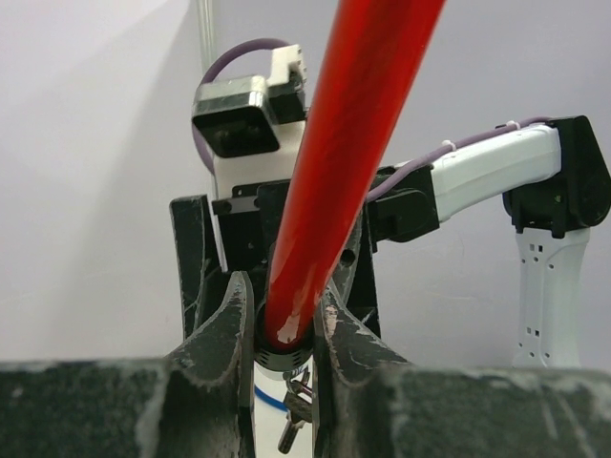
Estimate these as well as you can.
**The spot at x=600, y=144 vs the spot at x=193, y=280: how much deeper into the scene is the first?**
492 mm

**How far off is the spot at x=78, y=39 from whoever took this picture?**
769 mm

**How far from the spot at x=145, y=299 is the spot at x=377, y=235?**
745 mm

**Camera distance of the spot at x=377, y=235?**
322 mm

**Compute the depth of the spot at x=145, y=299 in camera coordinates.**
920 mm

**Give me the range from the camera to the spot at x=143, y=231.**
914 mm

